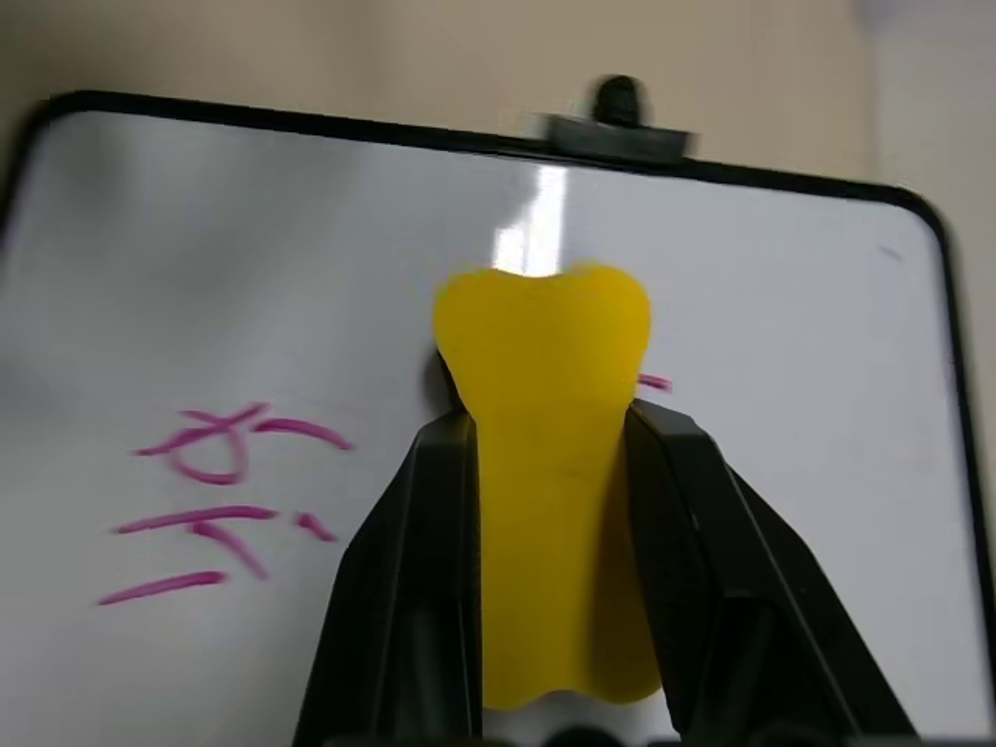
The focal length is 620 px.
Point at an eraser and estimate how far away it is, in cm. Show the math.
Pixel: (542, 469)
Endpoints: (539, 276), (558, 690)
Span in pixels = sqrt((558 - 539)^2 + (690 - 276)^2) = 414 px
Physical span: about 6.0 cm
Depth = focal length * physical span / span in pixels = 620 * 6.0 / 414 = 9.0 cm
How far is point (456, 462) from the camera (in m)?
0.080
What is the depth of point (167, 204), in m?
0.116
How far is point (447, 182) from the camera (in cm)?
12.3
